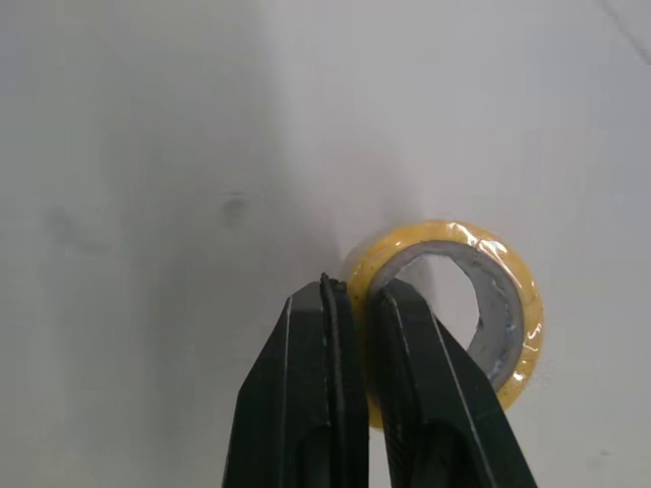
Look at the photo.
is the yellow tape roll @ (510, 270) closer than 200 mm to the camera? Yes
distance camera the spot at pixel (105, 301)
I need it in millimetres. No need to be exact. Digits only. 111
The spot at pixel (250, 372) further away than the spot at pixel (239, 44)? No
